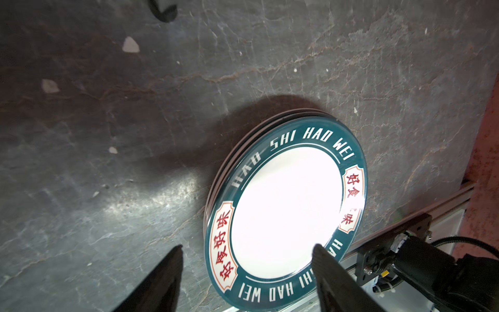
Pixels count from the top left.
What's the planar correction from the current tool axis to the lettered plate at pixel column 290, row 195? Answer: You'd move 0.043 meters right and 0.028 meters down.
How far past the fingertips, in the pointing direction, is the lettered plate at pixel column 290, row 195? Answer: About 0.080 meters along the axis.
